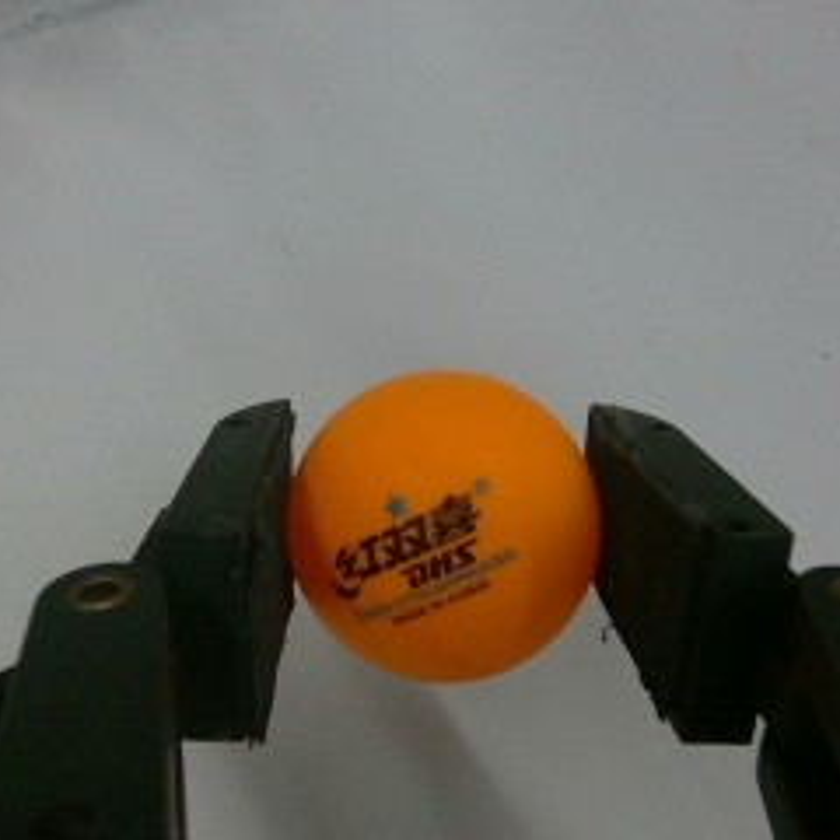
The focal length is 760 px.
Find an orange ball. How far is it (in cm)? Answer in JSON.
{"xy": [442, 523], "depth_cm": 7.0}
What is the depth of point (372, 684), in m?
0.144
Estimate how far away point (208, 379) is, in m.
0.169
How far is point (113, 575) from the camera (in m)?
0.068
